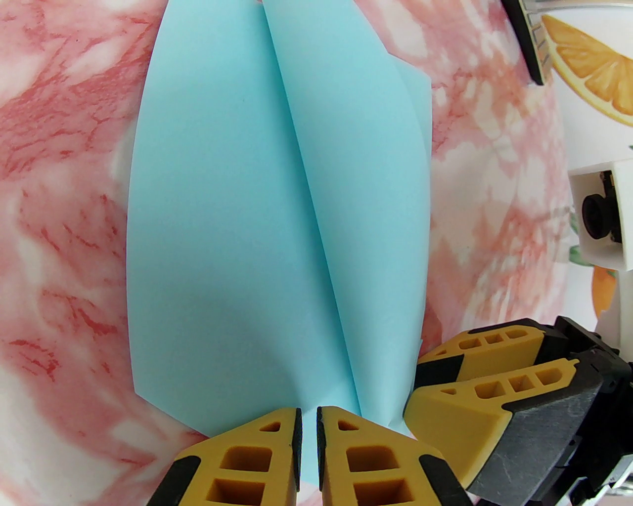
[request] For the spot at pixel <364, 158> and the spot at pixel <543, 77>, which is farther from the camera?
[reply] the spot at pixel <543, 77>
[request] For the spot at pixel <147, 448> and the spot at pixel <312, 456>, which is farther from the camera?
[reply] the spot at pixel <312, 456>
[request] What's the distance from my viewpoint to the spot at pixel <163, 265>? A rough figure will do.
[reply] Around 67 millimetres.
[request] For this image, is the spot at pixel <514, 475> less than 40 millimetres away from the camera? Write 1 for yes and 0 for no.
[reply] 0
[request] How far back from the lens is the spot at pixel <274, 234>? A rough figure will do.
[reply] About 83 millimetres from the camera.
